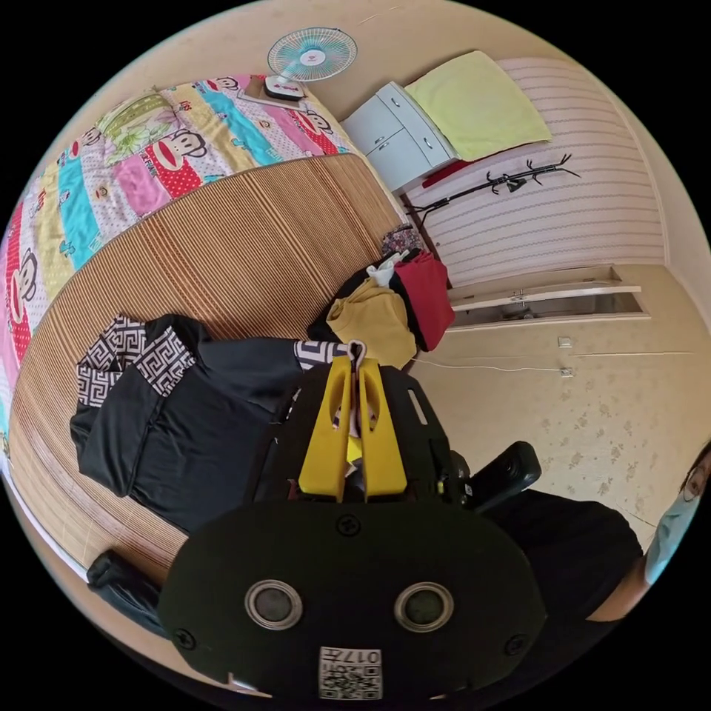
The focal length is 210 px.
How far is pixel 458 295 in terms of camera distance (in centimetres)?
274.5

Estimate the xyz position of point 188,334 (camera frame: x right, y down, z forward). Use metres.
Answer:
(-0.440, -0.077, 0.432)

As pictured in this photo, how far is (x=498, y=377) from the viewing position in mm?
1416

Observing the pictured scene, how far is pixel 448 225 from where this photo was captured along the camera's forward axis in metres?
2.066

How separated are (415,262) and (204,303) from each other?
71.0cm

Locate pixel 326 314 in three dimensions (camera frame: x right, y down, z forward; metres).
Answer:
(-0.105, -0.161, 0.663)

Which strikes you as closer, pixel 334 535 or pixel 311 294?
pixel 334 535

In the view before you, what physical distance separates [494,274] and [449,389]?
184.6 centimetres

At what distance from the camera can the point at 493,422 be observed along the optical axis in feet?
3.857

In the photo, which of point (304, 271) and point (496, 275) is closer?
point (304, 271)

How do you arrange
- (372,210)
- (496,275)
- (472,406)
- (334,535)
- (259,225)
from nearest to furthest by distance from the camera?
(334,535) → (259,225) → (372,210) → (472,406) → (496,275)

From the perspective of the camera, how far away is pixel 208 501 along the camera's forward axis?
0.431 m

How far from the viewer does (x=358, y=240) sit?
2.719 feet

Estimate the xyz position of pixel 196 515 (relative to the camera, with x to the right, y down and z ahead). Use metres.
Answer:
(-0.476, 0.441, 0.401)

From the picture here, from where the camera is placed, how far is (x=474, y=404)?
1371 mm

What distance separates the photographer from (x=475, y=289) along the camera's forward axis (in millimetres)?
2537

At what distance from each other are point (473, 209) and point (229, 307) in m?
2.546

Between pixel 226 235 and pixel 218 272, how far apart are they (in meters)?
0.129

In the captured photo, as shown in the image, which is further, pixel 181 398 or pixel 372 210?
pixel 372 210

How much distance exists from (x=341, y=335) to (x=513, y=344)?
172.2 centimetres

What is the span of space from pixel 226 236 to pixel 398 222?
91.2 cm

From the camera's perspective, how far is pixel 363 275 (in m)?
0.750

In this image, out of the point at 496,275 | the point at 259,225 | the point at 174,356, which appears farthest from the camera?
the point at 496,275
